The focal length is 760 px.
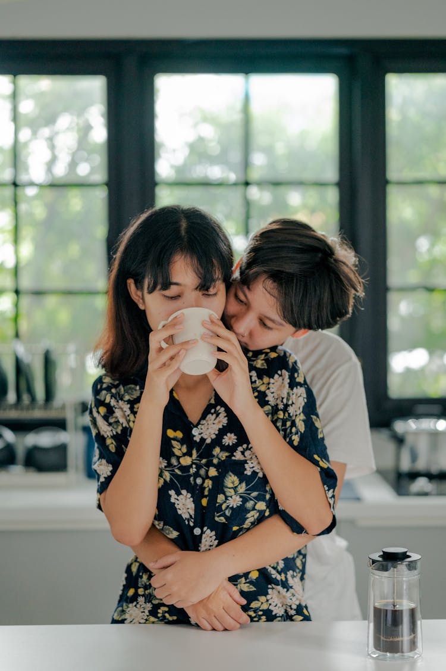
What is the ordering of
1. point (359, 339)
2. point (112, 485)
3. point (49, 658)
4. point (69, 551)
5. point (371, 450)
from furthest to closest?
point (359, 339) > point (69, 551) > point (371, 450) > point (112, 485) > point (49, 658)

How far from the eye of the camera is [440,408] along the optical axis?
3049 mm

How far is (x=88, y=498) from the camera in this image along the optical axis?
100 inches

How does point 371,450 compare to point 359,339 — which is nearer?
point 371,450

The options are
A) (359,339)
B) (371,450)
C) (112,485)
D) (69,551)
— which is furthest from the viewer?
(359,339)

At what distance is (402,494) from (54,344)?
4.86 feet

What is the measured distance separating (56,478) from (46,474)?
40 millimetres

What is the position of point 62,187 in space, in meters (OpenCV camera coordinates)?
(-0.65, -0.60, 3.10)

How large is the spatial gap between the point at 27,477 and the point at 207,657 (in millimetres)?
1782

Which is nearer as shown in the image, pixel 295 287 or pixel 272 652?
pixel 272 652

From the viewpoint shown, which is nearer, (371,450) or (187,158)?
(371,450)

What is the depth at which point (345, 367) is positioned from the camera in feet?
5.56

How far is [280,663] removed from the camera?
105 cm

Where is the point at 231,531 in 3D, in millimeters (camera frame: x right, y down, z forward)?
(14, 346, 1348)

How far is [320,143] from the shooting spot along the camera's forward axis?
3119mm

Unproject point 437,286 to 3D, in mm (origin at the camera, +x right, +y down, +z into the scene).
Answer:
(883, -203, 3133)

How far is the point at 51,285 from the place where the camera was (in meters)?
3.12

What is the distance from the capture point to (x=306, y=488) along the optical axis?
1291mm

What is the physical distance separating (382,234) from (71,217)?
126 cm

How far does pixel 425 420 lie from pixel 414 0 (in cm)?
161

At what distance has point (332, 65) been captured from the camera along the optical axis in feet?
10.1

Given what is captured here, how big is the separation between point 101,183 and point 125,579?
1.95 meters

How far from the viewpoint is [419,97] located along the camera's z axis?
3.07 metres
